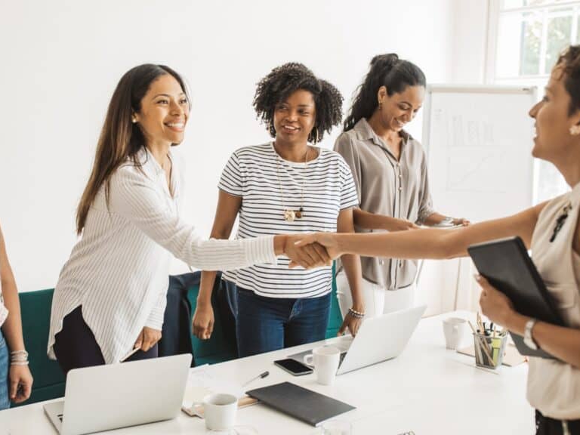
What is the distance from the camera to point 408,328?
205 cm

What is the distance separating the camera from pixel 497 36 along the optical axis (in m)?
5.38

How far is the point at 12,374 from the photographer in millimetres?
1948

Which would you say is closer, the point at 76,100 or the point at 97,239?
the point at 97,239

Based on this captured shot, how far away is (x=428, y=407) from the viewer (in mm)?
1683

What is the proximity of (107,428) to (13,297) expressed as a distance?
31.5 inches

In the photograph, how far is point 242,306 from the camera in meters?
2.35

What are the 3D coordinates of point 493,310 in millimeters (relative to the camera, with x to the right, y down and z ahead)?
(402, 185, 1300)

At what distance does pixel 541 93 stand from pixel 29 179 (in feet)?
11.9

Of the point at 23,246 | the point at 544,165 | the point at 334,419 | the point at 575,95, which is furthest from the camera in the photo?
the point at 544,165

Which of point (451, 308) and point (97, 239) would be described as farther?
point (451, 308)

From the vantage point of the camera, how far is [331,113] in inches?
103

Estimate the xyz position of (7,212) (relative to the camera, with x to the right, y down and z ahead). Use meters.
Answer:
(-1.38, -0.02, 3.06)

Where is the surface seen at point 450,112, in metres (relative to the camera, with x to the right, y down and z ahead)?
(1.12, -0.74, 4.57)

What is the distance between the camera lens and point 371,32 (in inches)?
190

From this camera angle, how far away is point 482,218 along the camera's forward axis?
4.59 meters

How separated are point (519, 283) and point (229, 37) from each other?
3.07 m

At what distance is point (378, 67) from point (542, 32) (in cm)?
309

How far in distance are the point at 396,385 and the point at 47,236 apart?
2102mm

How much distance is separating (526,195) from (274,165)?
107 inches

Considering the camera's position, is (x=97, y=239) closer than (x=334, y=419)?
No

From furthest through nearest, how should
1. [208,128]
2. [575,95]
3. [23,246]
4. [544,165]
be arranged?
1. [544,165]
2. [208,128]
3. [23,246]
4. [575,95]

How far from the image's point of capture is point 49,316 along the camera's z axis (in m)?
2.80
